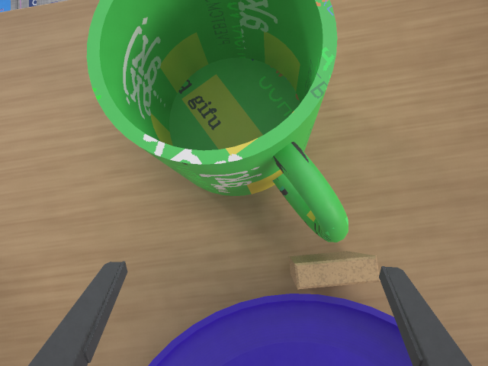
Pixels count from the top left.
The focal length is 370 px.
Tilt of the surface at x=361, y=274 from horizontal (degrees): 0
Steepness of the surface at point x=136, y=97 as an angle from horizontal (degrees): 90
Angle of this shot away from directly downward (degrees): 10
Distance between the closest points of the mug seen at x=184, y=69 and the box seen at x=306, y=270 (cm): 0.6
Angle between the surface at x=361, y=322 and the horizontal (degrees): 32
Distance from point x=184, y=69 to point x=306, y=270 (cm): 12.0
